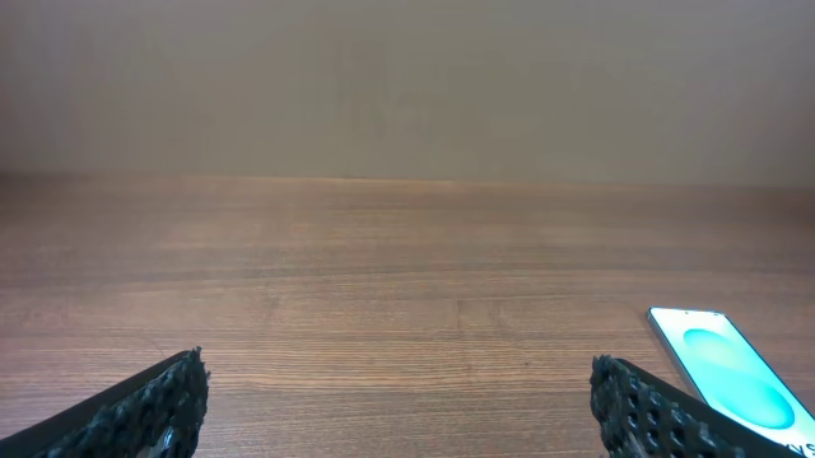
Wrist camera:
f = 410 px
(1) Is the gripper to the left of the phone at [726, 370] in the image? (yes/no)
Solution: yes
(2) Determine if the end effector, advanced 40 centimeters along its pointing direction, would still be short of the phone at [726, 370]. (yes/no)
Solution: no
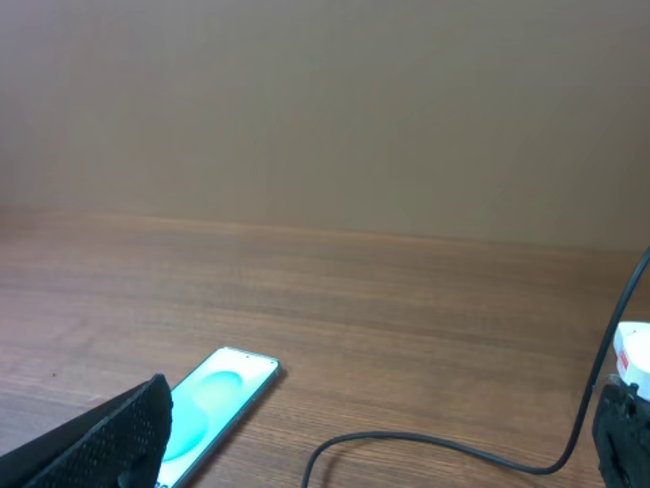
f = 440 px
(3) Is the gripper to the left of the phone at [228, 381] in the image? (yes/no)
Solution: no
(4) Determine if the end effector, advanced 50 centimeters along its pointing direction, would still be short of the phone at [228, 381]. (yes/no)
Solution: no
